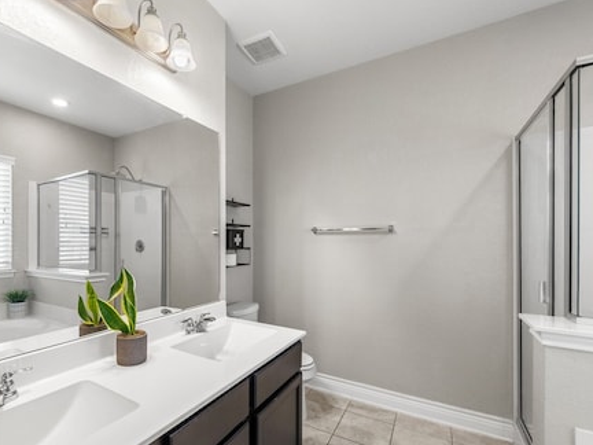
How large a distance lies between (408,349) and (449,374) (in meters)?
0.28

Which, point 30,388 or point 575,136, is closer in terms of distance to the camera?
point 30,388

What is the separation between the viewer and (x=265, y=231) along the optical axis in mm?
2829

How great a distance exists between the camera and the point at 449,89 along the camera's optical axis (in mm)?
2372

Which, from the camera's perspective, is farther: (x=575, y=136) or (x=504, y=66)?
(x=504, y=66)

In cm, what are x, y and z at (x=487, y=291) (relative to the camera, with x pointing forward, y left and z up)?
(222, -118, -46)

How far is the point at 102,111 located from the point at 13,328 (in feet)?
2.88

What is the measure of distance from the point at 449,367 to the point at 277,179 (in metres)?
1.90

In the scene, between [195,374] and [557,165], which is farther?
[557,165]

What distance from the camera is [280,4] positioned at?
1954 millimetres

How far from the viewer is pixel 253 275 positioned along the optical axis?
2829 millimetres

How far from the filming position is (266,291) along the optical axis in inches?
109

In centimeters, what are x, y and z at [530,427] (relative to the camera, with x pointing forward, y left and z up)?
(180, -119, -108)

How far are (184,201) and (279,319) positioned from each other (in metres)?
1.53

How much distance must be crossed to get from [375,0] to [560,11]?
1053mm

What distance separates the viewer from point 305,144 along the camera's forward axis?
8.99 feet

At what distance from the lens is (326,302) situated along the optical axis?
8.49 ft

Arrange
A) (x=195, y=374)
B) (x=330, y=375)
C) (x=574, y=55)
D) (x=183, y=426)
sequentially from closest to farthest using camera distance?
(x=183, y=426) → (x=195, y=374) → (x=574, y=55) → (x=330, y=375)

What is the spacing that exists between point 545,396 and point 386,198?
146cm

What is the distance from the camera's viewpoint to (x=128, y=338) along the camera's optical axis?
3.44 feet

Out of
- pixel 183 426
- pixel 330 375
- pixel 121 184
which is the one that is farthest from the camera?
pixel 330 375

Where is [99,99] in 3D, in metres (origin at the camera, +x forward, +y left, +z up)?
(1.18, 0.81, 0.50)

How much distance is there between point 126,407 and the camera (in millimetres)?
812
